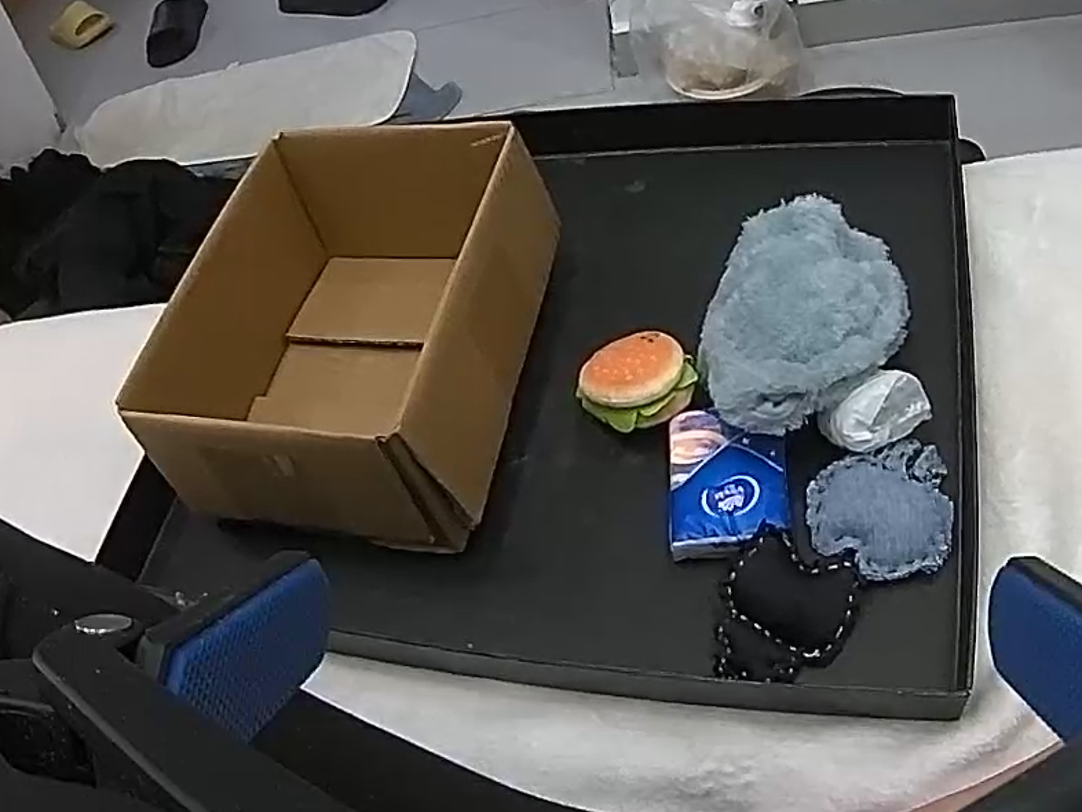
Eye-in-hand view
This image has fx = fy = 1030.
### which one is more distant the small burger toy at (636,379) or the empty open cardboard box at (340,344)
The empty open cardboard box

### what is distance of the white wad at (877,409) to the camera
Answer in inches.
About 16.4 inches

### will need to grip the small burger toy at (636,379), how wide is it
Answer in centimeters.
About 5.4 centimeters

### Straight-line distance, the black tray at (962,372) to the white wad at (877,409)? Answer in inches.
About 2.7 inches

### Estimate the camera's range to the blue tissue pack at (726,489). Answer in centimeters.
About 42.4 centimeters

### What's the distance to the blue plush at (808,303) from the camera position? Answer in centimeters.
About 42.7 centimeters

